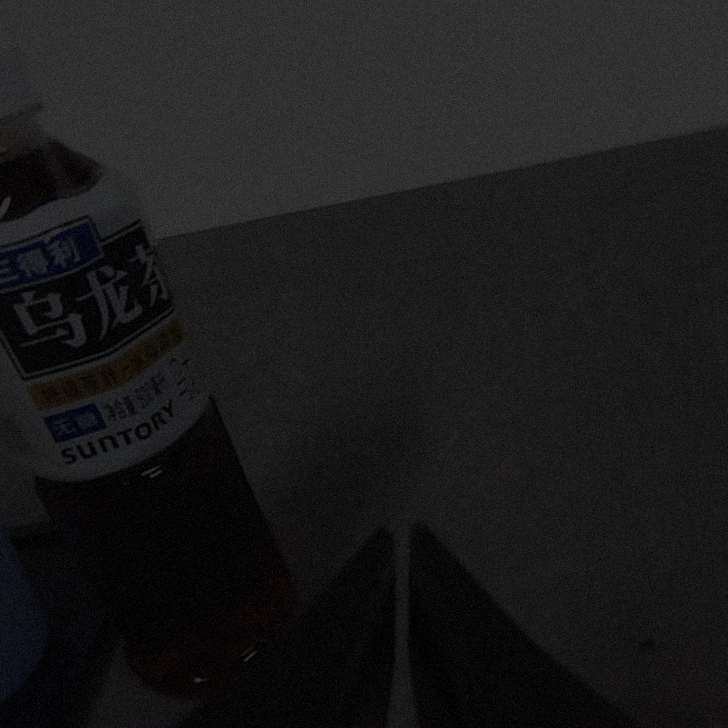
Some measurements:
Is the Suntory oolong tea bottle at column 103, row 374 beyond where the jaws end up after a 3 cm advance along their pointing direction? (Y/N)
Y

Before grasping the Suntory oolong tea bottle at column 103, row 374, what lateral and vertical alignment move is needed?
left 7.7 cm and up 0.1 cm

